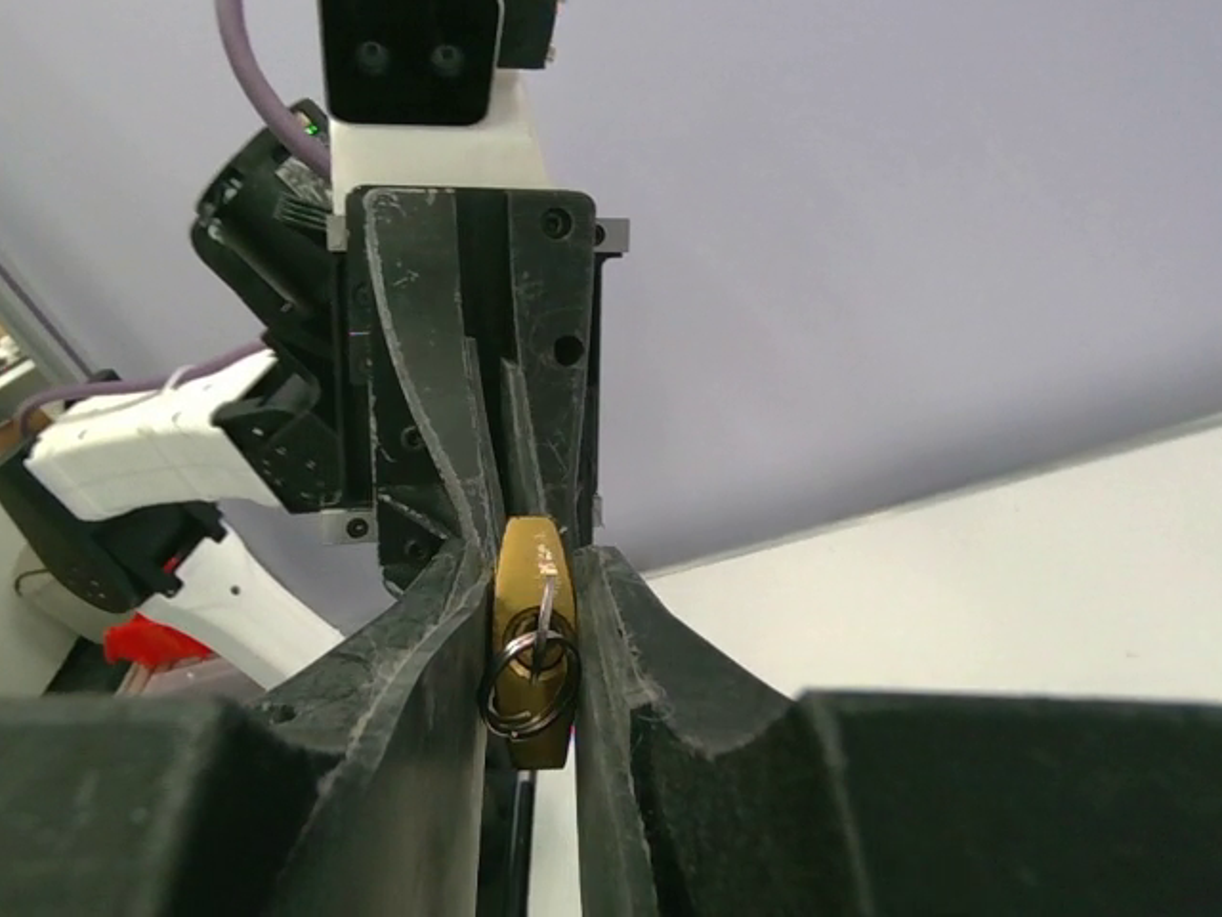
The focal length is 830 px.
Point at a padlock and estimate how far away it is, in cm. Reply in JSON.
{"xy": [531, 608], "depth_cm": 11.5}
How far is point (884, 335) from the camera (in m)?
0.702
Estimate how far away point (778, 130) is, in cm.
60.7
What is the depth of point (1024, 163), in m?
0.612
